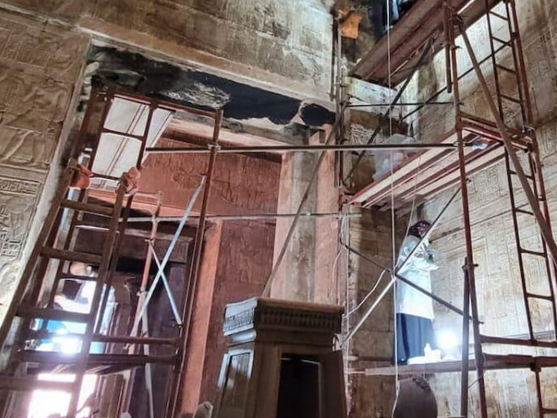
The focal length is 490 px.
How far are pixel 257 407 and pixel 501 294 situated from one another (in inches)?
130

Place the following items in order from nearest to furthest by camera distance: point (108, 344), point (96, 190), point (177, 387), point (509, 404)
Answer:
point (177, 387)
point (509, 404)
point (96, 190)
point (108, 344)

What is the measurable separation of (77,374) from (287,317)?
167 cm

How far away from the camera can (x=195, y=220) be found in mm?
9685

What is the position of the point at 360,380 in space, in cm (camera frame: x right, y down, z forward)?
(89, 178, 524)

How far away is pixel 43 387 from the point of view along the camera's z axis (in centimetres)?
325

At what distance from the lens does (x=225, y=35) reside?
6.04 meters

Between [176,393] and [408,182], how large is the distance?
9.82 ft

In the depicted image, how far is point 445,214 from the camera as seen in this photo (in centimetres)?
543

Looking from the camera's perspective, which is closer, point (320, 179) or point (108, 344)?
point (320, 179)

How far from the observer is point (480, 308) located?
4.71 metres

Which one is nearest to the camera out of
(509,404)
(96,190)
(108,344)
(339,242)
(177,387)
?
(177,387)

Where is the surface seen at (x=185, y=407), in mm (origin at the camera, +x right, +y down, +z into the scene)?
(-1510, 3362, 9060)

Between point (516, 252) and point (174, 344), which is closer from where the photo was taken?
point (174, 344)

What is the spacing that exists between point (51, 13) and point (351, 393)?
5.04m

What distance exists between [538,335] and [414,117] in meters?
3.49

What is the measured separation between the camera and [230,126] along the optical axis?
6.80 metres

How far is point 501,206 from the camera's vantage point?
4.64 m

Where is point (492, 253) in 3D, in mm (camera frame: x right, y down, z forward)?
(2142, 444, 4690)

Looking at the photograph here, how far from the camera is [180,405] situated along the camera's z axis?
9119 mm

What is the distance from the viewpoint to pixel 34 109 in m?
4.99

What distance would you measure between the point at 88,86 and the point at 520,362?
5.35 metres

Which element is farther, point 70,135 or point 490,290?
point 70,135
